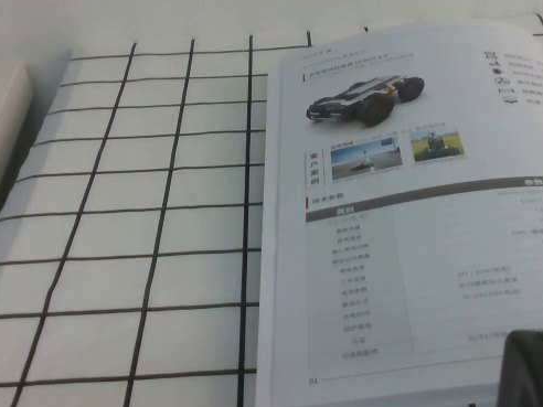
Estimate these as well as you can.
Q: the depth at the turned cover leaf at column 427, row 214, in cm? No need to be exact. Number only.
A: 33
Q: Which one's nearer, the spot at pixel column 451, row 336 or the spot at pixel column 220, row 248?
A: spot at pixel column 451, row 336
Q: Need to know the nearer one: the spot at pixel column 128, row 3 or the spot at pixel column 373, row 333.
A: spot at pixel column 373, row 333
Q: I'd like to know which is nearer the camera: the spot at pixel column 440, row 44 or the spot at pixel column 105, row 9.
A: spot at pixel column 440, row 44
